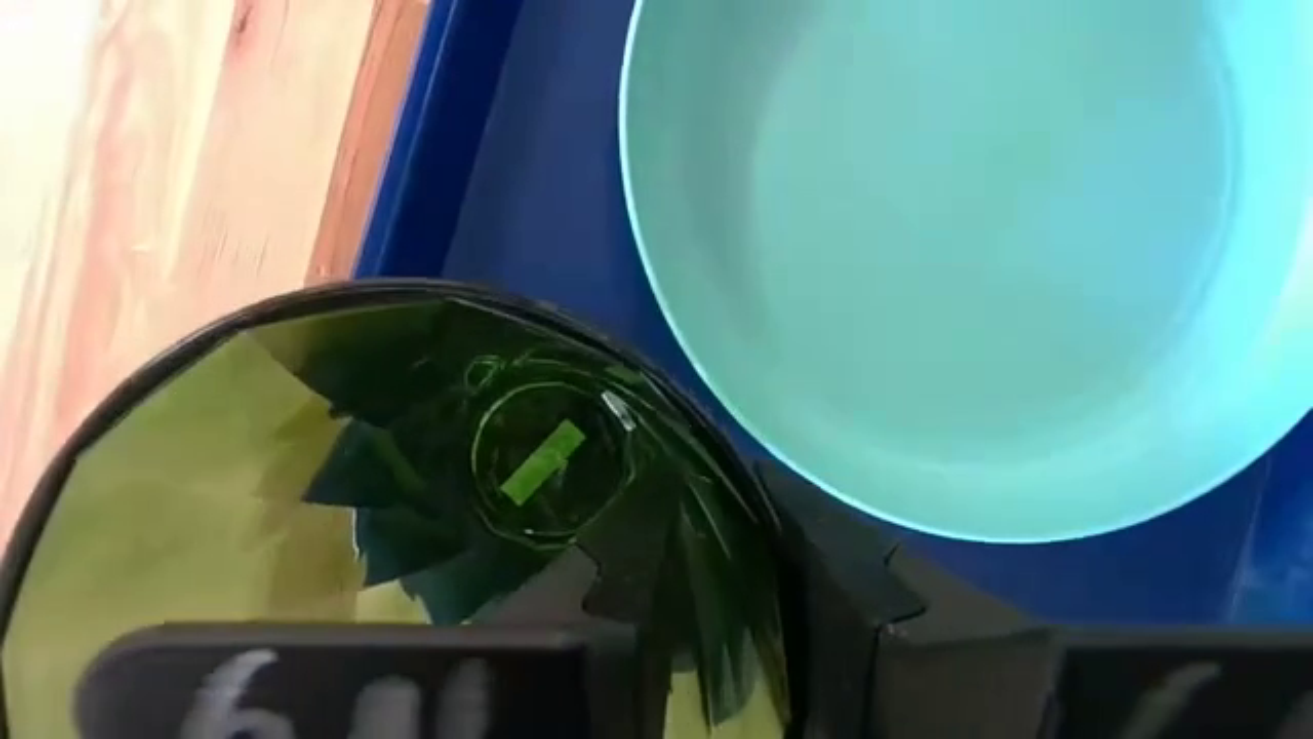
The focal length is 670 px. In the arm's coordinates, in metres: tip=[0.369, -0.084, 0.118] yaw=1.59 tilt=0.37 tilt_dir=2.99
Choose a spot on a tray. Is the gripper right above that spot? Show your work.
Tray: pixel (499, 208)
Where the gripper would land: (668, 435)
Error right in the image ~ -0.058 m
Error up in the image ~ 0.080 m
Image right, in the arm's axes = (cos(yaw), sin(yaw)) = (cos(1.59), sin(1.59)) = (-0.019, 1.000)
Image up, in the arm's axes = (-sin(yaw), cos(yaw)) = (-1.000, -0.019)
Move = error right * image right + error up * image up = -0.058 * (-0.019, 1.000) + 0.080 * (-1.000, -0.019) = (-0.079, -0.060) m
Goal = tip + move = (0.369, -0.084) + (-0.079, -0.060) = (0.290, -0.144) m
Length of the move = sqrt((-0.079)**2 + (-0.060)**2) = 0.099 m
Lined up (within 0.02 m)? 0.099 >= 0.02, so no
